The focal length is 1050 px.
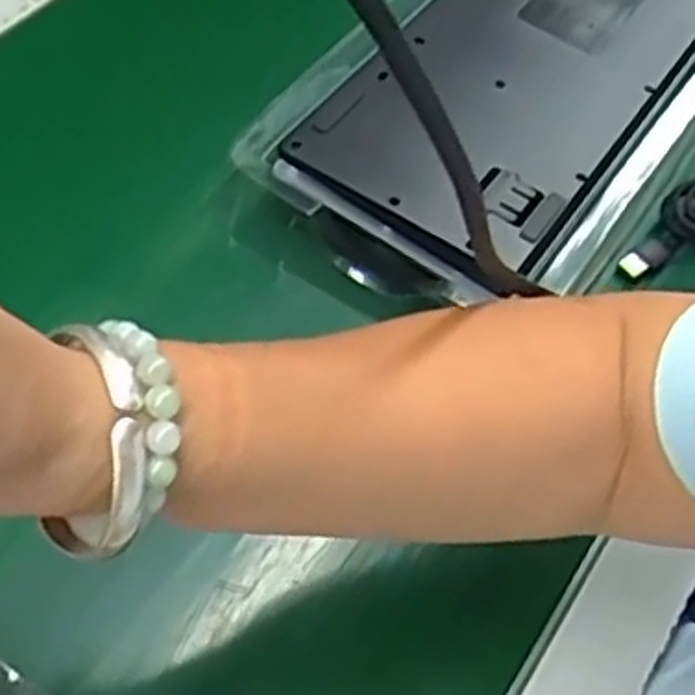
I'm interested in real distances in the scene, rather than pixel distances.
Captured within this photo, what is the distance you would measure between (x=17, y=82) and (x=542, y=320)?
13.48 inches

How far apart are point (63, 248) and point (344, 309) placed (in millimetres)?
196

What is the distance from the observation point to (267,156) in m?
0.50

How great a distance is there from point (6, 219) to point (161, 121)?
0.356 ft

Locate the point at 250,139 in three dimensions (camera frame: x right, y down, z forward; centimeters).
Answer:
(-4.8, -10.2, 51.3)

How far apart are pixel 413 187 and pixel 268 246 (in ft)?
0.25

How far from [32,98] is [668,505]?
38.7 centimetres

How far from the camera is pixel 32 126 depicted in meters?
0.56

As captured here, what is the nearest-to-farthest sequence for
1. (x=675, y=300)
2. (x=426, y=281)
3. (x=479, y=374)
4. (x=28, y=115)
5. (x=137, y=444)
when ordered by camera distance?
1. (x=137, y=444)
2. (x=479, y=374)
3. (x=675, y=300)
4. (x=426, y=281)
5. (x=28, y=115)

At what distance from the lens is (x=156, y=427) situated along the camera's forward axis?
236mm

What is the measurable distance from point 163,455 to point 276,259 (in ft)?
0.94

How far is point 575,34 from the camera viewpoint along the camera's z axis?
568 millimetres

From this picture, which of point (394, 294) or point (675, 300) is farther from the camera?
point (394, 294)

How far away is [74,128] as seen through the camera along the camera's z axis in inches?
22.18

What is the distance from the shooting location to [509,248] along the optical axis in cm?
48.4

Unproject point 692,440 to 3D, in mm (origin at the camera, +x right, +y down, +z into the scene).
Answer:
(100, 27, 305)

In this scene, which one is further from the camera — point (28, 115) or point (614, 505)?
point (28, 115)

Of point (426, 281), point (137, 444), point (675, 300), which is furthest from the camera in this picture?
point (426, 281)

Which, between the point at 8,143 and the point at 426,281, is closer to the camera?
the point at 426,281

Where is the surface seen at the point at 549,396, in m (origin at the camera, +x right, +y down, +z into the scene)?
(0.060, 0.014, 0.312)

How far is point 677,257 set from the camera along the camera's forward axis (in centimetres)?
56.1

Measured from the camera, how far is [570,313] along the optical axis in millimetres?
342

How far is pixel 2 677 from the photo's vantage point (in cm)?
37.3
